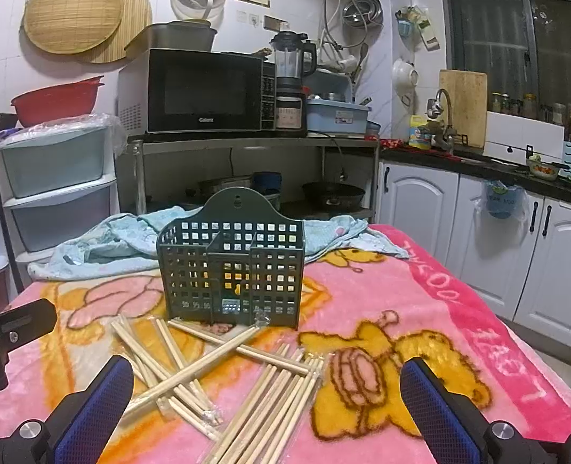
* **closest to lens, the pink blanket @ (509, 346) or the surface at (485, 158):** The pink blanket @ (509, 346).
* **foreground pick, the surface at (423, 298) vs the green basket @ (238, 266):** The green basket @ (238, 266).
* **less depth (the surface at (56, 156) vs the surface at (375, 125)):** The surface at (56, 156).
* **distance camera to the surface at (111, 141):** 0.82 m.
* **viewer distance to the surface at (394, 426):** 0.25 m.
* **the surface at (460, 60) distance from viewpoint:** 1.71 m.
